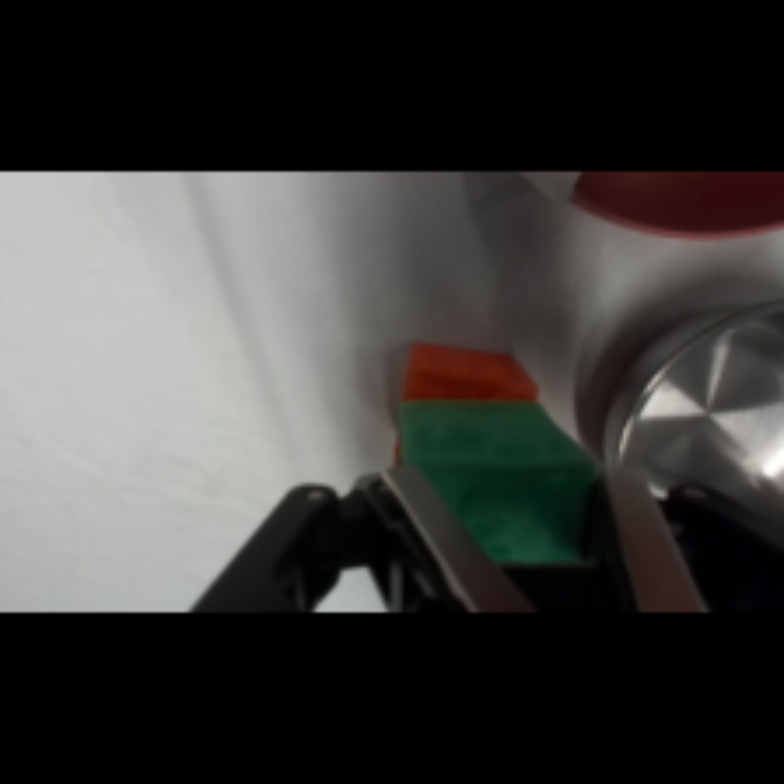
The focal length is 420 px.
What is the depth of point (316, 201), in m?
0.205
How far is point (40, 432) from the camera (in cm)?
25.4
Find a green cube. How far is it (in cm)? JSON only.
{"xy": [495, 477], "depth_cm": 11.9}
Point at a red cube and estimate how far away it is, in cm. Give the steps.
Pixel: (463, 372)
Edges: (407, 372), (526, 372)
Size in pixels = 526 - 407 = 119 px
Actual size ≈ 5.6 cm
Depth = focal length * actual size / size in pixels = 420 * 5.6 / 119 = 19.8 cm
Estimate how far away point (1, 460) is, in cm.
26.1
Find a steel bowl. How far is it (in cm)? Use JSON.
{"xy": [708, 411], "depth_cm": 22.0}
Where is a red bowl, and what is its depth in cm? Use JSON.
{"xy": [684, 197], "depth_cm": 16.1}
